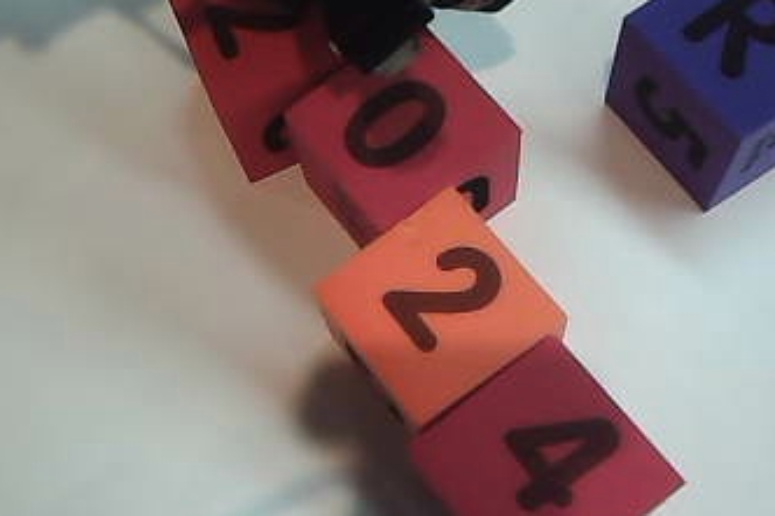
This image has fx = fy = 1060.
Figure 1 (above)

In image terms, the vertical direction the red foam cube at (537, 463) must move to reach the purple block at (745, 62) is up.
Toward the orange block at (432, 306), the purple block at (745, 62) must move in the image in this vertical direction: down.
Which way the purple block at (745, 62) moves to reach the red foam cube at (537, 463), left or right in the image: left.
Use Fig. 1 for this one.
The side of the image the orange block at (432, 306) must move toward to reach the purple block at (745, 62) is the right.
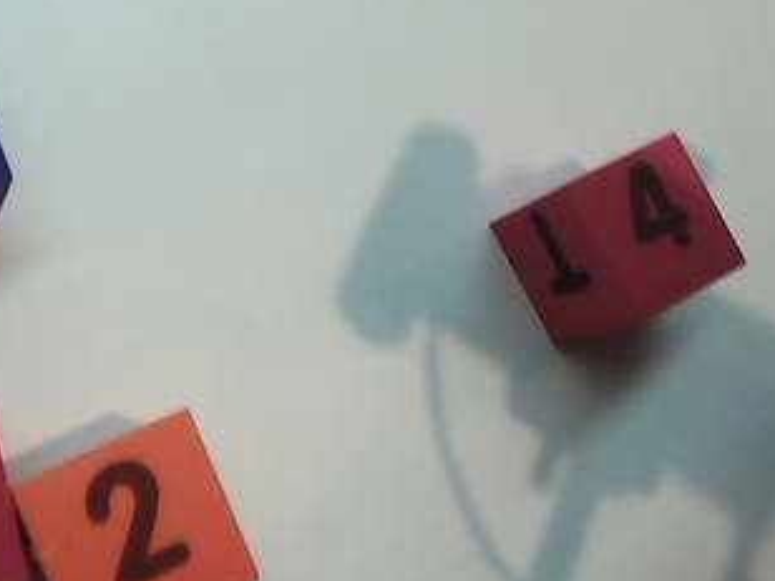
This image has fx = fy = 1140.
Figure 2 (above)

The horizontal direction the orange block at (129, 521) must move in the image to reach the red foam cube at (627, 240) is right.
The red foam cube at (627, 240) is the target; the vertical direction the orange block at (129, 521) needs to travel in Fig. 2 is up.
